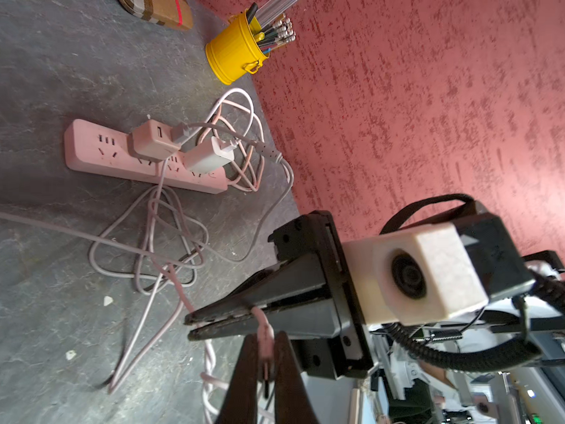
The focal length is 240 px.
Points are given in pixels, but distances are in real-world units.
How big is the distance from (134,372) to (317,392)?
0.47 m

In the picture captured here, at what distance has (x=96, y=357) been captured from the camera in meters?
0.21

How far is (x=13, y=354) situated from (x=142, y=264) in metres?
0.12

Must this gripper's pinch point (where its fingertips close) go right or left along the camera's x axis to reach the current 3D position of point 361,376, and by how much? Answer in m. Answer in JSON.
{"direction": "right", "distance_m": 0.056}

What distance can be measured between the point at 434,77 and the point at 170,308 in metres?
0.78

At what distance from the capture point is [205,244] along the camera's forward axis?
1.218ft

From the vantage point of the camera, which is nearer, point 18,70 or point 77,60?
point 18,70

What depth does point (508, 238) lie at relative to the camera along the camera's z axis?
98 millimetres

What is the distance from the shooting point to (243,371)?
0.242ft

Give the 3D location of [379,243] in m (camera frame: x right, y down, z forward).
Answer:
(0.045, 0.014, 0.115)

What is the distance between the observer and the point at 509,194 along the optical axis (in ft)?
2.18

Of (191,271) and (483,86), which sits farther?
(483,86)

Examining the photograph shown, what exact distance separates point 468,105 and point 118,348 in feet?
2.80

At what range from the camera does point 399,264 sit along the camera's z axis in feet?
0.35

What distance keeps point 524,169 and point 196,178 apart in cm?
79.1

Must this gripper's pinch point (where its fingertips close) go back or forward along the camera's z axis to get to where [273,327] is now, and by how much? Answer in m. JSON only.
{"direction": "forward", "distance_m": 0.036}

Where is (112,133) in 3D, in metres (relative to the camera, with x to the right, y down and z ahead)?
(-0.189, -0.082, 0.250)

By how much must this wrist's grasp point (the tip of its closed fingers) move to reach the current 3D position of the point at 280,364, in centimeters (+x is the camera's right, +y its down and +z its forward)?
(0.6, -0.4, -1.9)

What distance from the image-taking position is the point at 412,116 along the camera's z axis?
27.07 inches

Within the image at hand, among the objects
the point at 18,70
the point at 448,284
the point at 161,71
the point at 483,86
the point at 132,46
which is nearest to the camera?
the point at 448,284

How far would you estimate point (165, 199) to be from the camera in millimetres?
326

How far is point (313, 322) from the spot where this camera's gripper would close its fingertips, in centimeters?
5.1

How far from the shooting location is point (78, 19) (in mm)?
276

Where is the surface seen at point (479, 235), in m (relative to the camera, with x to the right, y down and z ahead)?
(0.075, 0.008, 0.098)

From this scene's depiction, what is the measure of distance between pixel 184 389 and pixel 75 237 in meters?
0.20

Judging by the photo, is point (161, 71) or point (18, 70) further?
point (161, 71)

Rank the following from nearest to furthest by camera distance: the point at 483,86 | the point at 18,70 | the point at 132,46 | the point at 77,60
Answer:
1. the point at 18,70
2. the point at 77,60
3. the point at 132,46
4. the point at 483,86
